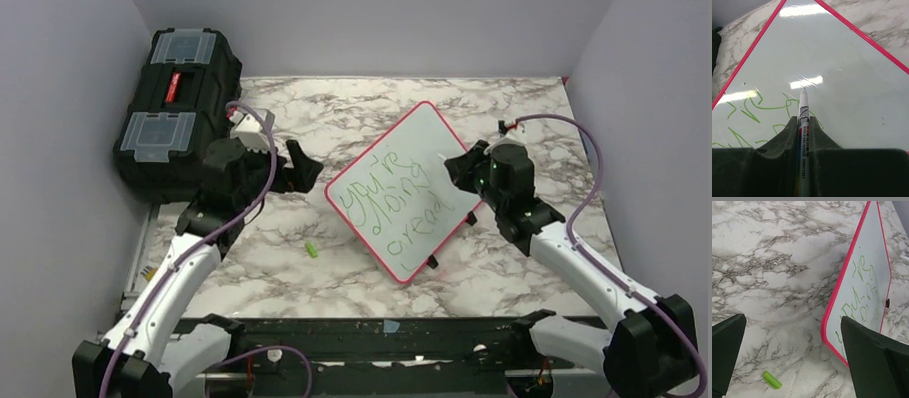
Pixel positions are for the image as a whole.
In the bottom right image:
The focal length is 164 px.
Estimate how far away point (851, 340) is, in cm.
11.7
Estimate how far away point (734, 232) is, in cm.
36.8
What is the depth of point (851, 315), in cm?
27.4
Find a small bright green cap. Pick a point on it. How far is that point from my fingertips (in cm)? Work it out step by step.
Where the fingertips would meet: pixel (790, 320), depth ≈ 14.9 cm
Small bright green cap: pixel (772, 380), depth ≈ 30.8 cm
Forward = object depth - fingertip depth = 30.8 - 14.9 = 15.9 cm
Right of the fingertips ≈ -4.2 cm
Down from the fingertips ≈ 13.5 cm
Total distance = √(forward² + right² + down²) = √(15.9² + (-4.2)² + 13.5²) = 21.3 cm
